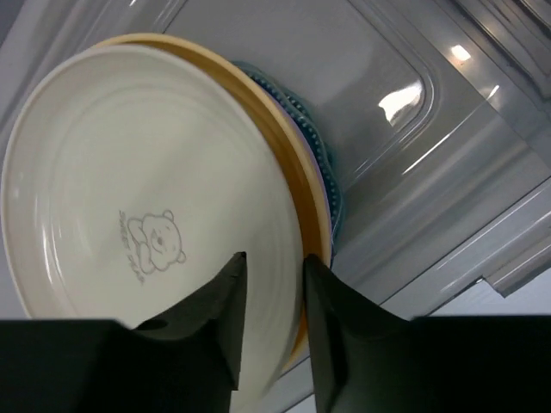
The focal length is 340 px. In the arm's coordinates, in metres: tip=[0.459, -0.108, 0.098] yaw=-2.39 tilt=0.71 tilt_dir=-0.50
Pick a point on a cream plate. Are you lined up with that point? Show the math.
Cream plate: pixel (140, 176)
Going straight down, the gripper lands at: (315, 213)
Error right in the picture ≈ -0.080 m
Error up in the picture ≈ 0.033 m
Picture right, in the arm's axes = (cos(yaw), sin(yaw)) = (cos(-2.39), sin(-2.39)) = (-0.731, -0.683)
Picture up, in the arm's axes = (-sin(yaw), cos(yaw)) = (0.683, -0.731)
Move = error right × picture right + error up × picture up = -0.080 × (-0.731, -0.683) + 0.033 × (0.683, -0.731) = (0.081, 0.031) m
Goal = tip + move = (0.459, -0.108) + (0.081, 0.031) = (0.540, -0.077) m
Distance to move = √(0.081² + 0.031²) = 0.087 m
Lined up (within 0.02 m)? 0.087 ≥ 0.02, so no
